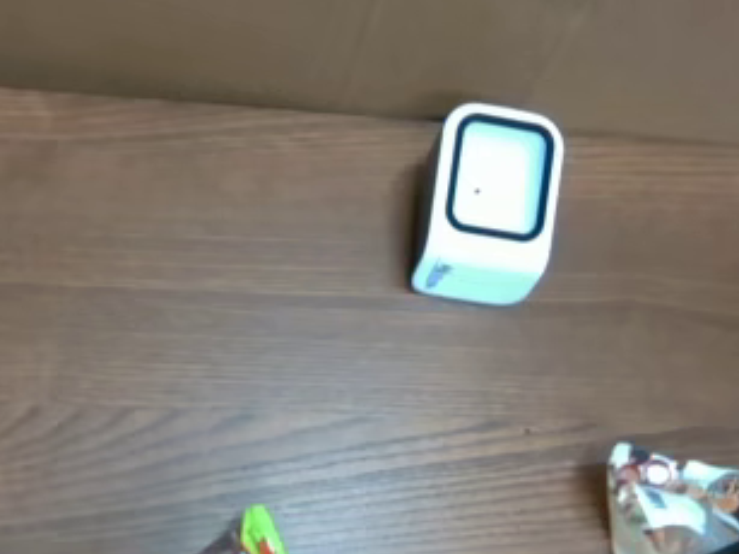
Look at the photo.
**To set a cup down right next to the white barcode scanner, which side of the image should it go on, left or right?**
right

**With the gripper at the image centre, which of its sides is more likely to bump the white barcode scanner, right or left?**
right

